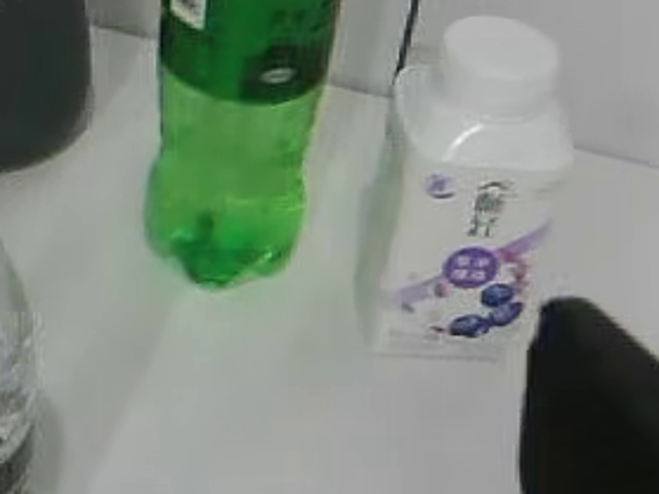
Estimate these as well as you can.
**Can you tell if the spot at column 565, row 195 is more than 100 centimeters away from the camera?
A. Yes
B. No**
B. No

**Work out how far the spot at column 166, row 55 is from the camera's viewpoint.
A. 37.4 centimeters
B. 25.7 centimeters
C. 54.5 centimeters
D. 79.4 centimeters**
A. 37.4 centimeters

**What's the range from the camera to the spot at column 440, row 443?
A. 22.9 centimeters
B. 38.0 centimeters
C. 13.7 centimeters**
B. 38.0 centimeters

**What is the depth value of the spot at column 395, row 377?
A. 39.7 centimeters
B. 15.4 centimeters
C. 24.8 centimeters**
A. 39.7 centimeters

